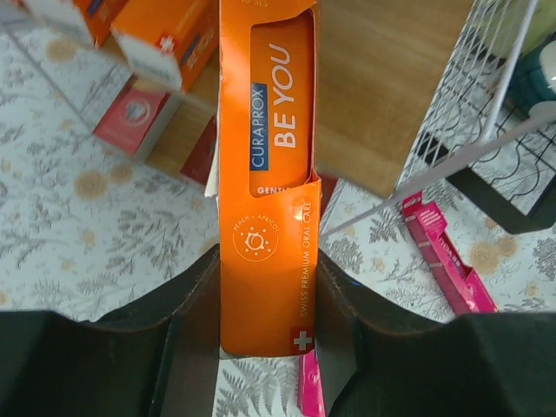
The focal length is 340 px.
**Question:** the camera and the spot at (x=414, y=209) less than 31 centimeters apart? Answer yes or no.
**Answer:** no

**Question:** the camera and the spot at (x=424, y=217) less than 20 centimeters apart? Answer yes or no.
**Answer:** no

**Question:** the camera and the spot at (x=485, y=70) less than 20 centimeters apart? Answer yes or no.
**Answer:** no

